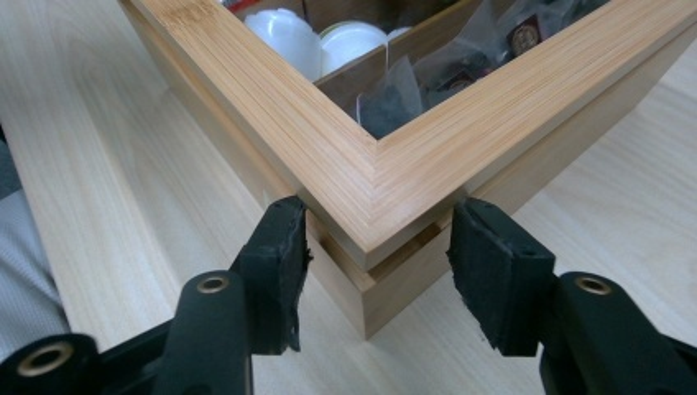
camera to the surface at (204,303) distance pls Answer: around 2.4 inches
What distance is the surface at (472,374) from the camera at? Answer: around 6.1 inches
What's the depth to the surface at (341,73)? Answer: around 6.0 inches
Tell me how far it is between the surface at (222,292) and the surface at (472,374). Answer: around 5.3 inches
